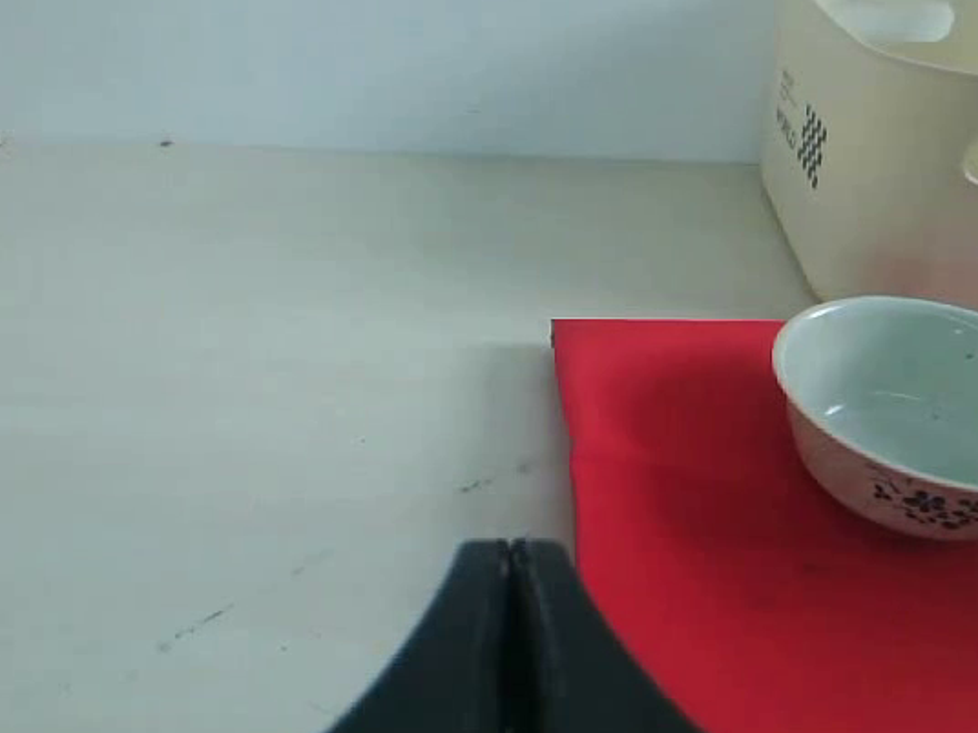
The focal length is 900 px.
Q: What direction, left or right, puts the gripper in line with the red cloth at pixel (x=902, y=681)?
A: Right, that's it.
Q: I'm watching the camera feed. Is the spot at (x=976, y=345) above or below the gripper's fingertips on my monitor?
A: In the image, the spot at (x=976, y=345) is above the gripper's fingertips.
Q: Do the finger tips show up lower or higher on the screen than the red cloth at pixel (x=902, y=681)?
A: The finger tips are higher in the picture.
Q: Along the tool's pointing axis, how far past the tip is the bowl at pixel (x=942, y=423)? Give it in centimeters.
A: Roughly 26.2 cm.
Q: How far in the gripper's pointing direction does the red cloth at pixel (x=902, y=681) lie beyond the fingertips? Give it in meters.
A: The red cloth at pixel (x=902, y=681) is 0.146 m ahead.
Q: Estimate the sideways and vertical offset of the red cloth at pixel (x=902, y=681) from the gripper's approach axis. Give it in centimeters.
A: To line the gripper up with the red cloth at pixel (x=902, y=681) in its own frame, it should move 13.0 cm to the right and 13.3 cm down.
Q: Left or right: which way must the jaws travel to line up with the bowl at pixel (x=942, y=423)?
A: The answer is right.
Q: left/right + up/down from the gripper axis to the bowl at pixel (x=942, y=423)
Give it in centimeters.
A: To line the gripper up with the bowl at pixel (x=942, y=423) in its own frame, it should move 18.9 cm to the right and 9.1 cm down.
